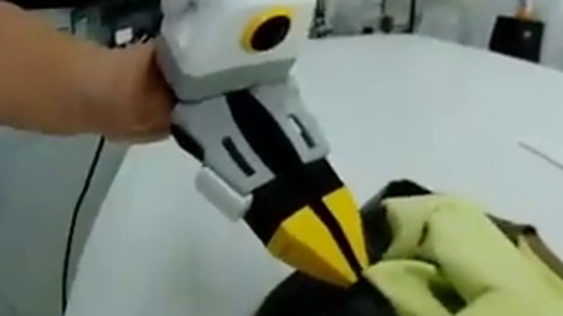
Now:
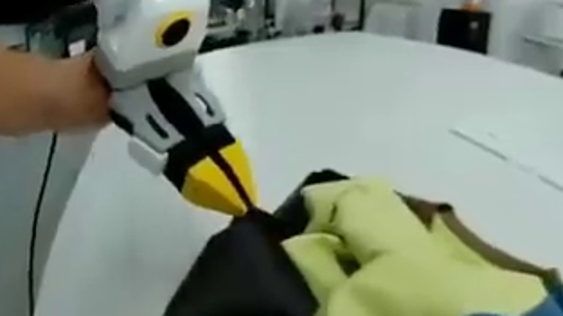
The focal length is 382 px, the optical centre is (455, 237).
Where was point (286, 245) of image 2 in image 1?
[373, 272]
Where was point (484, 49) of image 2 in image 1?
[537, 58]
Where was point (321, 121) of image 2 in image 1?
[386, 125]
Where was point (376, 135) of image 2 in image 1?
[446, 144]
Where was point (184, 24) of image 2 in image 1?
moved
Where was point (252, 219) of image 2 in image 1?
moved
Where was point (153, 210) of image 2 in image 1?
[207, 208]
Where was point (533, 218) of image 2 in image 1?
out of view
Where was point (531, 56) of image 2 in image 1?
out of view
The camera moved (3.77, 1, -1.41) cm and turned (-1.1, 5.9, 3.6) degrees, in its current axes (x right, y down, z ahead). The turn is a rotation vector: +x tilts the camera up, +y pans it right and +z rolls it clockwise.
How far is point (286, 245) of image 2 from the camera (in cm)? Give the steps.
Match in image 1: (373, 272)
Lens distortion: too large to triangulate
Depth ≈ 21.0 cm
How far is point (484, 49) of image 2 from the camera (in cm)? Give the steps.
Match in image 1: (537, 58)
Lens distortion: too large to triangulate
Depth ≈ 264.6 cm
